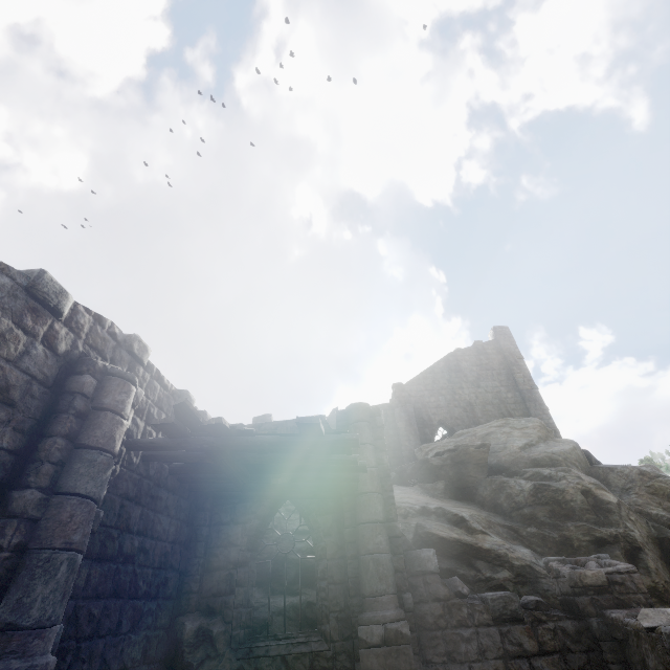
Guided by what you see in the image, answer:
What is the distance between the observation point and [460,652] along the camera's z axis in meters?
6.70

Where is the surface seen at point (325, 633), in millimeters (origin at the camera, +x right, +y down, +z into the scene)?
(-211, 6343, 7109)

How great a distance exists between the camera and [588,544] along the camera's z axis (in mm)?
10672

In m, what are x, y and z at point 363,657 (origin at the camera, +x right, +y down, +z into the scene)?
(0.54, 6.03, 6.25)

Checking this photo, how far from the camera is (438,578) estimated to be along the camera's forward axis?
745 cm

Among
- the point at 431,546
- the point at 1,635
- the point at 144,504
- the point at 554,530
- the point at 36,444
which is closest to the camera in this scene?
the point at 1,635

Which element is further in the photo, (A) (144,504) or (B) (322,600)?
(B) (322,600)

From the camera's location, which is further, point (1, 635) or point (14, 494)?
point (14, 494)

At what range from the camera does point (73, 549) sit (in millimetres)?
4230

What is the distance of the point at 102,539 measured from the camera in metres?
5.50

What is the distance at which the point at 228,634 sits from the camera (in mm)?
7168

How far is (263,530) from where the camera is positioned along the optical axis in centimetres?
860

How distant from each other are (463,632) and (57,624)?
23.4ft

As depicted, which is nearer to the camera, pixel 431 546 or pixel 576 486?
pixel 431 546

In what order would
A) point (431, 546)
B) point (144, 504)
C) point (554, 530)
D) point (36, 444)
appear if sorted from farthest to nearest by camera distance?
point (554, 530) > point (431, 546) > point (144, 504) > point (36, 444)

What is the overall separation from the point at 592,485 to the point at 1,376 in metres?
16.3

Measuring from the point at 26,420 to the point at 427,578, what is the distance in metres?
8.09

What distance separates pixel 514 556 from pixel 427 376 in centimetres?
1616

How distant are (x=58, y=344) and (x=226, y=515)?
19.4 feet

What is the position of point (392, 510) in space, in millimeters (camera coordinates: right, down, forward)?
(1385, 4257, 8133)

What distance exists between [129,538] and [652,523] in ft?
54.3

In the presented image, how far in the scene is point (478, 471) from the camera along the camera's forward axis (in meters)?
14.4

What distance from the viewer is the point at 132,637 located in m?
5.91
